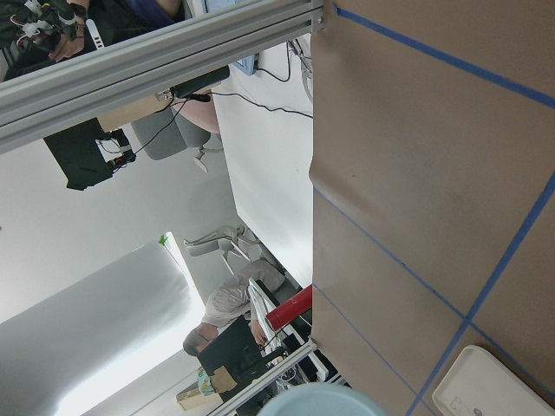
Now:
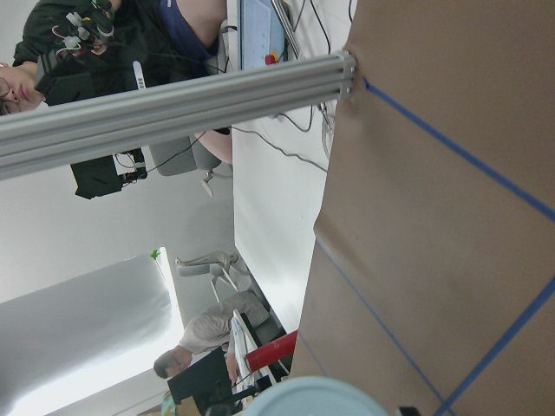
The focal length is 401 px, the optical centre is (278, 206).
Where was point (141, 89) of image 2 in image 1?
[100, 49]
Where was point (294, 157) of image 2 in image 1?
[279, 111]
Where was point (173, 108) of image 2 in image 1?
[139, 64]
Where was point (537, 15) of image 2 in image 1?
out of view
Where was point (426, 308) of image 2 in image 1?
[432, 229]
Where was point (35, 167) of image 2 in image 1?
[8, 148]
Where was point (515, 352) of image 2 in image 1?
[527, 252]
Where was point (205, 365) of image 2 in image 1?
[230, 335]
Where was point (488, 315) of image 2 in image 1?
[495, 221]
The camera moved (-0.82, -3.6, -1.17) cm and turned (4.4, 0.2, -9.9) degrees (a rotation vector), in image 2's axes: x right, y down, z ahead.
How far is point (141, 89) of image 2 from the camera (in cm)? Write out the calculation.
Match in image 1: (100, 49)
Lens distortion: small
With the camera's turn undone = (100, 49) rotated by (-4.4, -0.2, 9.9) degrees = (130, 56)
Disparity in y = 56 − 89 = -33 px
Pixels from centre = 56 − 206 = -150 px
Depth = (focal length × move down − pixels from centre × move ahead) / disparity = (401 × (-3.6) − (-150) × (-1.17)) / (-33) = (-1443.6 − 175.5) / (-33) = -1619.1 / (-33) = 49.1 cm
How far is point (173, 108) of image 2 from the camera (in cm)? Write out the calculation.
Match in image 1: (139, 64)
Lens distortion: small
With the camera's turn undone = (139, 64) rotated by (-4.4, -0.2, 9.9) degrees = (164, 76)
Disparity in y = 76 − 108 = -32 px
Pixels from centre = 76 − 206 = -130 px
Depth = (focal length × move down − pixels from centre × move ahead) / disparity = (401 × (-3.6) − (-130) × (-1.17)) / (-32) = (-1443.6 − 152.1) / (-32) = -1595.7 / (-32) = 49.9 cm
